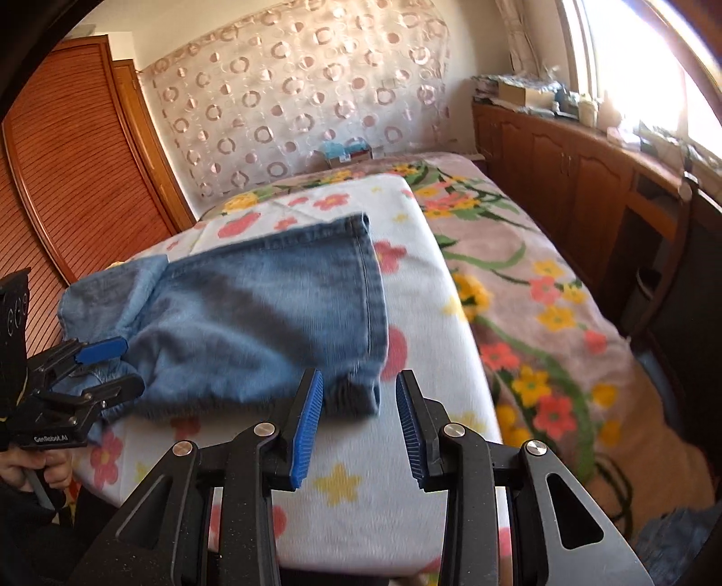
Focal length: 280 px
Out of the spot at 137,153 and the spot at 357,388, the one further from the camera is the spot at 137,153.
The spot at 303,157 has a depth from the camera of 1906 millimeters.
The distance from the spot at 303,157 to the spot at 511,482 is 2245 millimeters.
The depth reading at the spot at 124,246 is 950 millimeters.
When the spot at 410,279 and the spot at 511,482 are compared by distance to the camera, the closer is the spot at 511,482.
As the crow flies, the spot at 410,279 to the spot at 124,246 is 1313 millimeters.
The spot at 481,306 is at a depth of 550 millimeters.
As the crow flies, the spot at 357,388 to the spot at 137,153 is 1616 millimeters.
